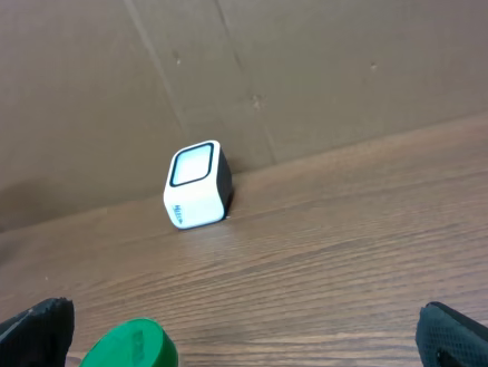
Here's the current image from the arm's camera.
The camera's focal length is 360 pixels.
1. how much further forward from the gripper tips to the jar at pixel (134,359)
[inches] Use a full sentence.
The fingertips would draw level with the jar at pixel (134,359) after a forward move of 3.8in.
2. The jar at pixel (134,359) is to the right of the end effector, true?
no
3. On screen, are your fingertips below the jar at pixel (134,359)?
No.
